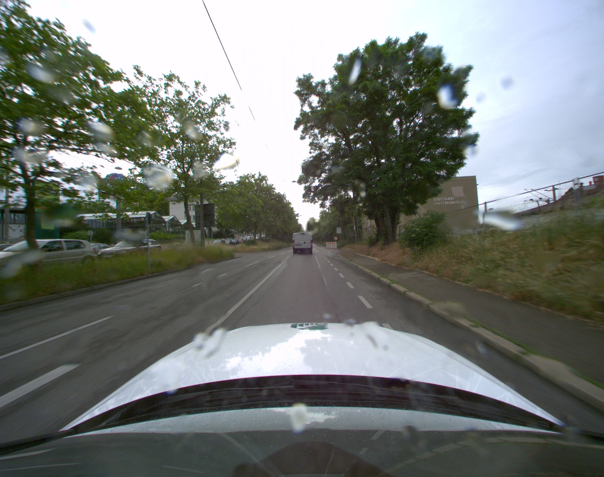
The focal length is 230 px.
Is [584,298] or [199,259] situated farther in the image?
[199,259]

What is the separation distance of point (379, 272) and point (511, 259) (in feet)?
13.7

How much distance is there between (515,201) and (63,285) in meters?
16.5

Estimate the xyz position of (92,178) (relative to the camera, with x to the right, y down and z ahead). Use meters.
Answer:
(-7.92, -2.15, 8.38)

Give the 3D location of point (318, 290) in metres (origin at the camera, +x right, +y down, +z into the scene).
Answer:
(0.38, 1.57, 6.78)

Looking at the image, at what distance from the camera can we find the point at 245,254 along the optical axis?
27.0m

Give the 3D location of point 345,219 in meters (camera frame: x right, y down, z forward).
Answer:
(6.46, -2.75, 36.87)

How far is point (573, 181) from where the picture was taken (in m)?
7.09

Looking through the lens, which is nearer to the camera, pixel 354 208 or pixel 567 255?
pixel 567 255

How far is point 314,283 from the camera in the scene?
305 inches

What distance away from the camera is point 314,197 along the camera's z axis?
1866cm

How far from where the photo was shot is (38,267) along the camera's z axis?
7.52 metres

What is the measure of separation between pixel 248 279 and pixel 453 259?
7463 mm

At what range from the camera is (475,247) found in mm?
7280

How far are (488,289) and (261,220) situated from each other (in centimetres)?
3452

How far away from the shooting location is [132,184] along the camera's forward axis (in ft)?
50.1

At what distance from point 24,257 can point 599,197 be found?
1628cm

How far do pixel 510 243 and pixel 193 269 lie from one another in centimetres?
1444

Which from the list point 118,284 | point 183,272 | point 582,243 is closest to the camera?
point 582,243

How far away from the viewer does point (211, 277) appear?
33.5 ft

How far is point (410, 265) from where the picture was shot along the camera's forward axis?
9.90m

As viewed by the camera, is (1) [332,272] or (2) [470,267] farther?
(1) [332,272]

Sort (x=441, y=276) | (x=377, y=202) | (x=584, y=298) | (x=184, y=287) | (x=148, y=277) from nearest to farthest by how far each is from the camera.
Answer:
(x=584, y=298) < (x=441, y=276) < (x=184, y=287) < (x=148, y=277) < (x=377, y=202)
